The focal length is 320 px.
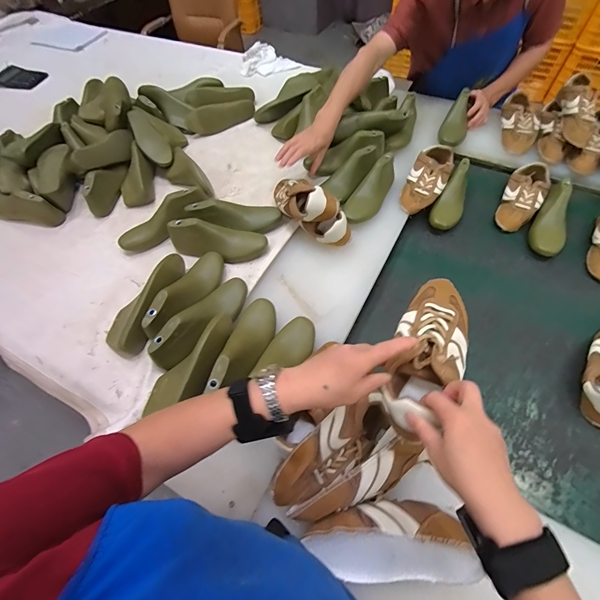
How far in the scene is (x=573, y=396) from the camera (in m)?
0.604

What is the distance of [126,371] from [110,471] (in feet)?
1.237

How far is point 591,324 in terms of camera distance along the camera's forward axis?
26.49 inches

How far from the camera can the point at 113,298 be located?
720 mm

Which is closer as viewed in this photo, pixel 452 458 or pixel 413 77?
pixel 452 458

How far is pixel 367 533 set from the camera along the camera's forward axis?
0.428m

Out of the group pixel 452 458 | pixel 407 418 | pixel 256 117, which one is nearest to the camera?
pixel 452 458

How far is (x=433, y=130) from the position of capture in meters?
1.014

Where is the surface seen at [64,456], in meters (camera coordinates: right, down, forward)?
(-0.202, 0.135, 0.273)

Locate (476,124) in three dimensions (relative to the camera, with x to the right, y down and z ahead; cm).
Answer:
(53.3, -53.1, 96.3)

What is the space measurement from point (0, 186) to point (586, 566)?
1.447 meters

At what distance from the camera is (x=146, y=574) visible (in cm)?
18.3

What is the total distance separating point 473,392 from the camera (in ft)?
1.110

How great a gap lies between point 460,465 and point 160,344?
489 millimetres

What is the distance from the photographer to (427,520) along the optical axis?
42.0cm

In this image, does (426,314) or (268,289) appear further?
(268,289)

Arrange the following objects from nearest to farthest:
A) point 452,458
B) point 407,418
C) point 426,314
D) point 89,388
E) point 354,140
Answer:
point 452,458 < point 407,418 < point 426,314 < point 89,388 < point 354,140

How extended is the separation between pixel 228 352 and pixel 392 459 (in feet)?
1.012

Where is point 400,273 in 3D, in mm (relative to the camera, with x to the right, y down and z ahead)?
(242, -63, 763)

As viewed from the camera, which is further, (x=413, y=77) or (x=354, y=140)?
(x=413, y=77)

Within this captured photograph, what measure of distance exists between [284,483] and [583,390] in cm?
56.1

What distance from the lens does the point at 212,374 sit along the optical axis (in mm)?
525

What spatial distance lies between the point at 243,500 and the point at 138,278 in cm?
52.0
